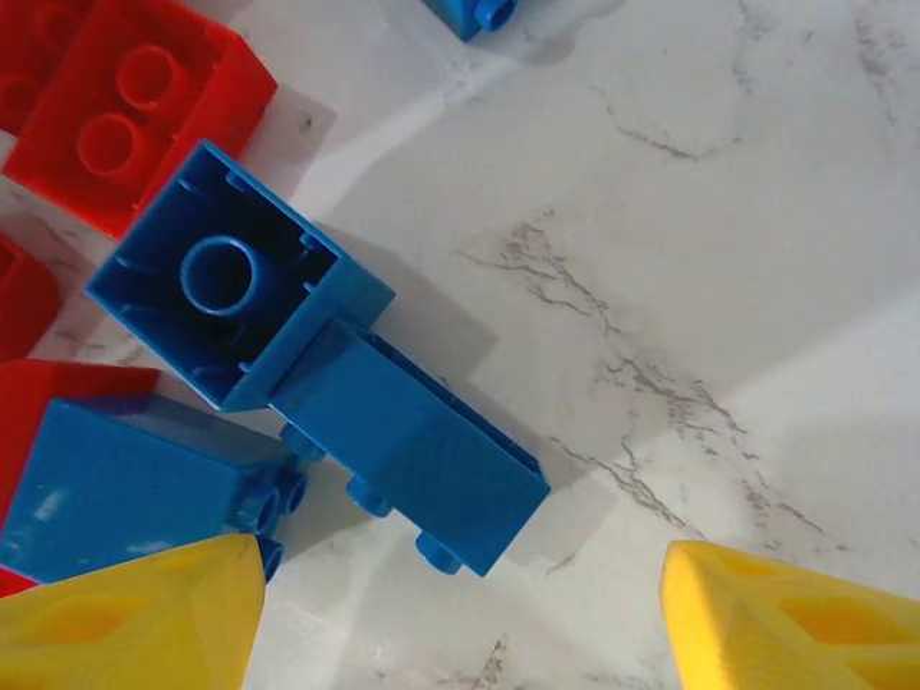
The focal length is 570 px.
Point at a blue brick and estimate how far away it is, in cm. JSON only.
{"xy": [423, 456], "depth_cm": 9.5}
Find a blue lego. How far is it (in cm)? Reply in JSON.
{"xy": [138, 475], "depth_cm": 9.9}
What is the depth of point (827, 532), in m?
0.118
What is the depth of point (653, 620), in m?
0.120
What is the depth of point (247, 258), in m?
0.094
